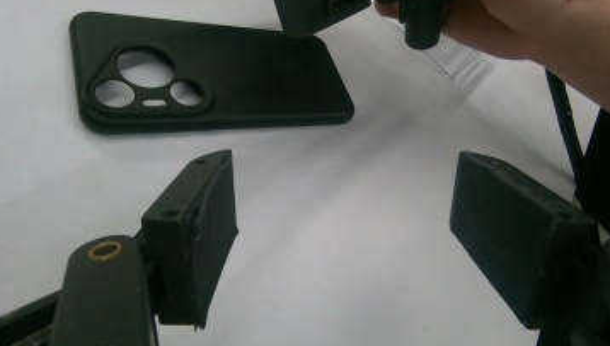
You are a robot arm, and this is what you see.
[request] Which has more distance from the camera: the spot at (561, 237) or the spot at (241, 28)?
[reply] That's the spot at (241, 28).
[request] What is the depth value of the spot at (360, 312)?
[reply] About 193 millimetres from the camera.
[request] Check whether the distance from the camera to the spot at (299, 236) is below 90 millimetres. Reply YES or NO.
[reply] NO
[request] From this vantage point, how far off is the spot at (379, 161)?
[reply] About 254 millimetres from the camera.
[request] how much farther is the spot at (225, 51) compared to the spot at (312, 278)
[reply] 40 millimetres behind.
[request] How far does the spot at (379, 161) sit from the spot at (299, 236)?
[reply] 87 millimetres or so.
